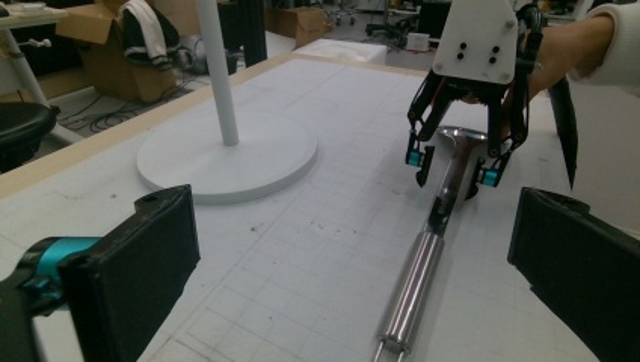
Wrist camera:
Measured from the camera, the spot at (609,67) is 28.1 cm away.
Measured from the camera, the steel utensil at pixel (421,264) is 25.0 cm away.
Measured from the camera, the spot at (489,264) is 25.8 cm away.
